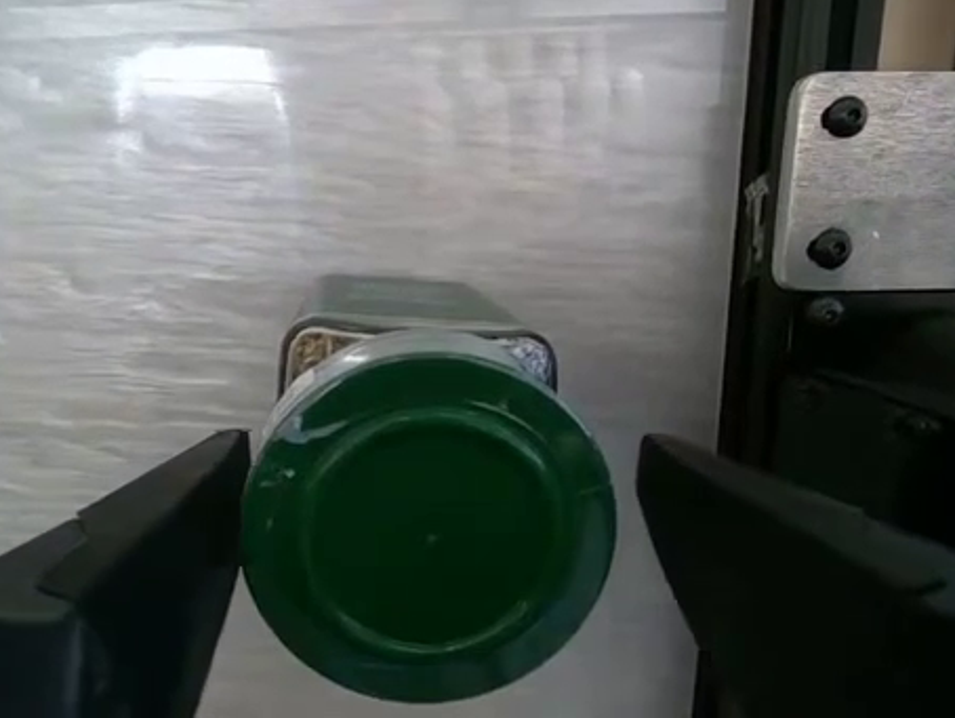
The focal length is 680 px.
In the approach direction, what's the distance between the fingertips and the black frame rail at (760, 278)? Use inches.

2.9 in.

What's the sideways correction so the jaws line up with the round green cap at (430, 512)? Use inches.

From here, 0.2 in to the left.

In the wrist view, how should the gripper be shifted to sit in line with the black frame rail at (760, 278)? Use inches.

Translate 3.4 in to the right and 0.4 in up.

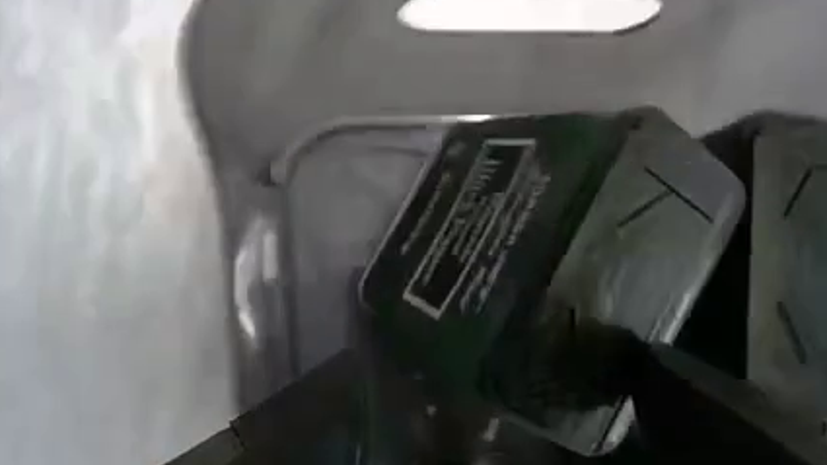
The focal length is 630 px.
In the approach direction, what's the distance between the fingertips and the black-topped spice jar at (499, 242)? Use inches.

0.3 in.

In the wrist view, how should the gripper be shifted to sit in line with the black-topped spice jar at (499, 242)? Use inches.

Translate 0.1 in to the left and 0.8 in up.

